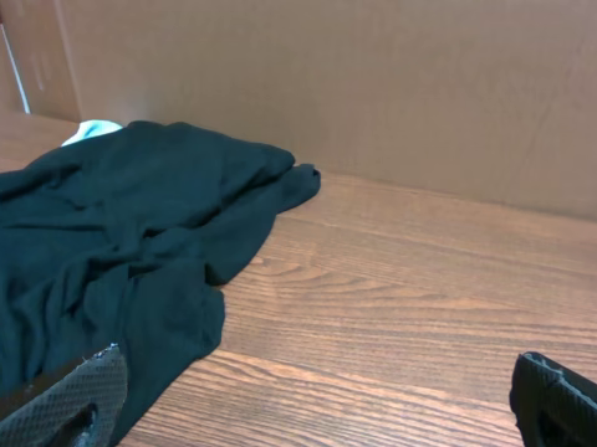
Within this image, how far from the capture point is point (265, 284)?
0.373 m

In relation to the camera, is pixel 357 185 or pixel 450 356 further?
pixel 357 185

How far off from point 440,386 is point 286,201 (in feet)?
0.904

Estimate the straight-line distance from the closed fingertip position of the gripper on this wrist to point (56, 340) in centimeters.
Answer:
21.4

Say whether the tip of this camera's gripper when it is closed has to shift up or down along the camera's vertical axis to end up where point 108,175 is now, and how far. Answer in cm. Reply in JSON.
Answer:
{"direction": "up", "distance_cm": 8.6}

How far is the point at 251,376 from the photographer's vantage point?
0.286m

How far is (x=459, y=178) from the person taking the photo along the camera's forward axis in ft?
1.920

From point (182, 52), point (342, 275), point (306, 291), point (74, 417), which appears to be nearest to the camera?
point (74, 417)

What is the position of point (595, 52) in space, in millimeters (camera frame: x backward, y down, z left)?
(-467, -209, -361)

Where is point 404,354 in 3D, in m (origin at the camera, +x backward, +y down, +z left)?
(-0.319, 0.105, -0.085)

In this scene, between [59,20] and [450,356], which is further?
[59,20]

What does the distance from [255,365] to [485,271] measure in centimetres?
28.1

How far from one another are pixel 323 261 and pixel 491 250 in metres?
0.217

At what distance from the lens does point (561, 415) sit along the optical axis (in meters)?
0.074

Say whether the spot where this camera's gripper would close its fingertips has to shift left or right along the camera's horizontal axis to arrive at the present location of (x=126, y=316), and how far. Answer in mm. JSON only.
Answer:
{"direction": "left", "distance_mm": 124}

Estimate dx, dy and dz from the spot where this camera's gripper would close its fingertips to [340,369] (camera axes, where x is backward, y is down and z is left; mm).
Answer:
(-205, 75, -27)

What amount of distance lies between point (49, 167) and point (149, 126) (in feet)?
0.663

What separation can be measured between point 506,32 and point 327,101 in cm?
23.5

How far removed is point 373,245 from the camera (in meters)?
0.452

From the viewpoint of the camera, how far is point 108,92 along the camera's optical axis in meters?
0.603

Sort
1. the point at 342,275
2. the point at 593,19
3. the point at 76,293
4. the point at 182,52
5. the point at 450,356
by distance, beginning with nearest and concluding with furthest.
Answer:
the point at 76,293 → the point at 450,356 → the point at 342,275 → the point at 593,19 → the point at 182,52

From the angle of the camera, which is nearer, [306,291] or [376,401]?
[376,401]

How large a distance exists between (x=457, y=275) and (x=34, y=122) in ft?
2.089

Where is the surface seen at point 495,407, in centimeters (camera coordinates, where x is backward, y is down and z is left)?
(-28.4, 13.5, -14.4)

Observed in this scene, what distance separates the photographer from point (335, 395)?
0.920 ft

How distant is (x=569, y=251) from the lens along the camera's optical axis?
1.632ft

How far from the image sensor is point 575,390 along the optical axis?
7.0 centimetres
